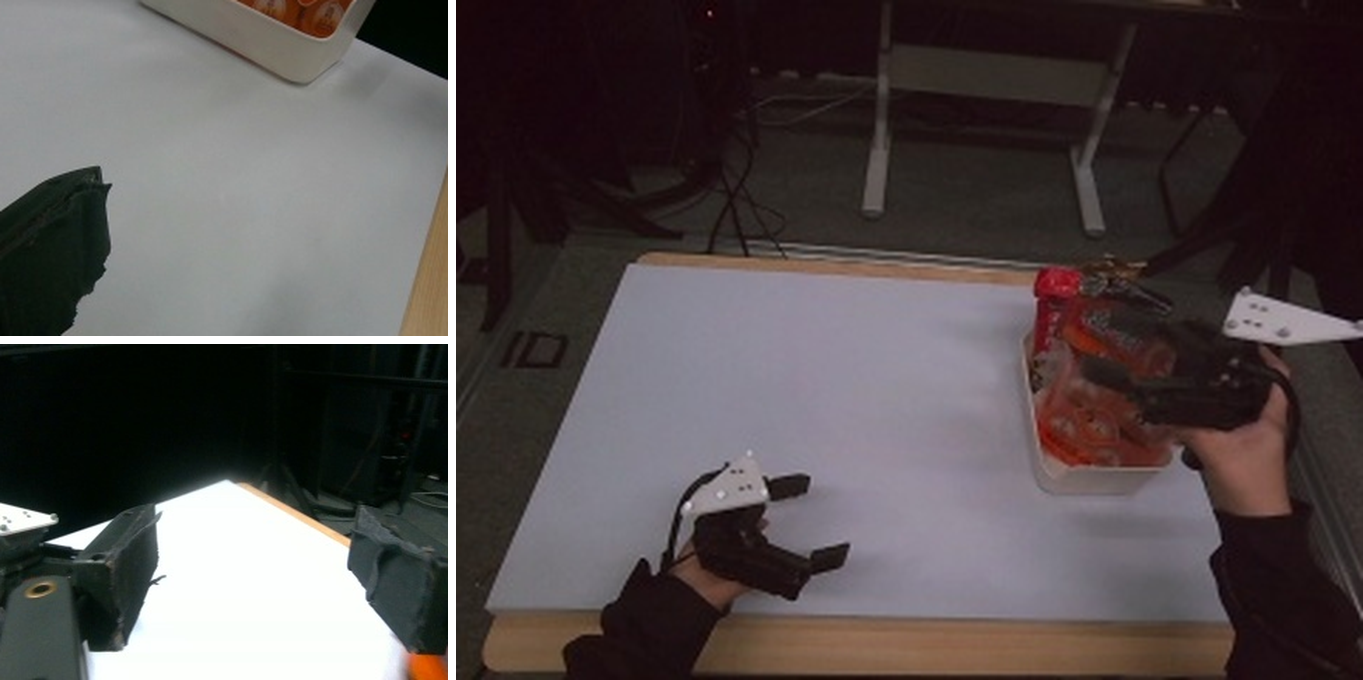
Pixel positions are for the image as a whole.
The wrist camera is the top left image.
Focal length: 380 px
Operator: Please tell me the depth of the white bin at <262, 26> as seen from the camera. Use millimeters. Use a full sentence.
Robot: The white bin at <262, 26> is at a depth of 331mm.
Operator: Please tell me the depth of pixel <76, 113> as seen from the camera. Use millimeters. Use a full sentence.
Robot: Pixel <76, 113> is at a depth of 255mm.
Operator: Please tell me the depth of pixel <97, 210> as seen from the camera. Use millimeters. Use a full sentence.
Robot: Pixel <97, 210> is at a depth of 82mm.
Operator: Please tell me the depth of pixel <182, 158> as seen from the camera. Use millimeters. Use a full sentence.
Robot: Pixel <182, 158> is at a depth of 245mm.
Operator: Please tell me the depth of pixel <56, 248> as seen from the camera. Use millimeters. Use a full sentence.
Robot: Pixel <56, 248> is at a depth of 70mm.
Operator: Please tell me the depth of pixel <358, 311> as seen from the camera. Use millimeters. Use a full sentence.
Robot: Pixel <358, 311> is at a depth of 188mm.
